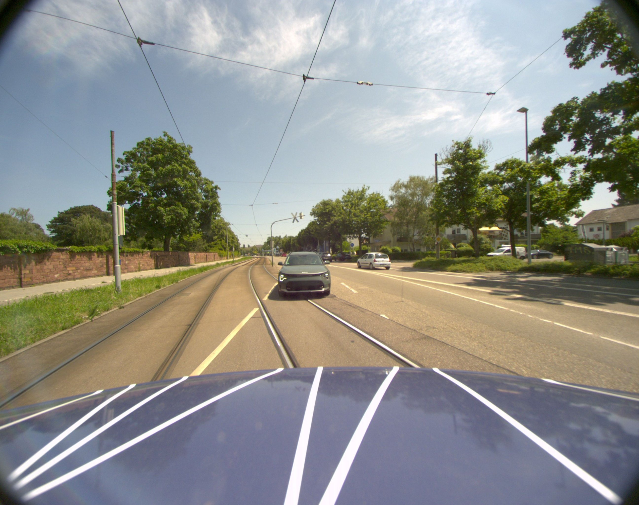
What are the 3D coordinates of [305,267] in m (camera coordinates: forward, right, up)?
(9.45, -0.63, -0.52)

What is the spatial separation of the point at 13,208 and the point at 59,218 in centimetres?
760

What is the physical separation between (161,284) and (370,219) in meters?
26.9

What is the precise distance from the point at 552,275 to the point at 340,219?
25.6 metres

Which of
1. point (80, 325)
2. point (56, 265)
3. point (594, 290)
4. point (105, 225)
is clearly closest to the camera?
point (80, 325)

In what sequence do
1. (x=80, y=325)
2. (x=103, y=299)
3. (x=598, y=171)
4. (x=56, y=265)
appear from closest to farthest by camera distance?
(x=80, y=325) → (x=103, y=299) → (x=598, y=171) → (x=56, y=265)

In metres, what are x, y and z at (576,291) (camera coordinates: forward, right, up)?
(8.40, 9.57, -1.38)

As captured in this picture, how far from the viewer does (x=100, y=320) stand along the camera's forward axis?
578 centimetres

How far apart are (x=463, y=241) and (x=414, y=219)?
15869 millimetres

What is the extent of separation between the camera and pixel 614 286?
935cm

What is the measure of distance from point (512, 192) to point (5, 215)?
95460 millimetres

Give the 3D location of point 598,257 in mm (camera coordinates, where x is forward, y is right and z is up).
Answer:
(15764, 19538, -151)

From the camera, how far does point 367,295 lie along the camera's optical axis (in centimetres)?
859

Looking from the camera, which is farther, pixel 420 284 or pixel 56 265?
pixel 56 265

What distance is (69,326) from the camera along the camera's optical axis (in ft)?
16.9

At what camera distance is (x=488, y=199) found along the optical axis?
57.7 feet

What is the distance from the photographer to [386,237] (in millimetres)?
43450

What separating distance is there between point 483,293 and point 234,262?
3862 centimetres

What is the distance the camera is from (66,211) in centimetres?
6194

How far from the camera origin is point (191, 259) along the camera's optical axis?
1390 inches

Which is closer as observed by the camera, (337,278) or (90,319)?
(90,319)

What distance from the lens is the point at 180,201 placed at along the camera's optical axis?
2603 centimetres

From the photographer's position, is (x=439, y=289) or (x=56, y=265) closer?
(x=439, y=289)
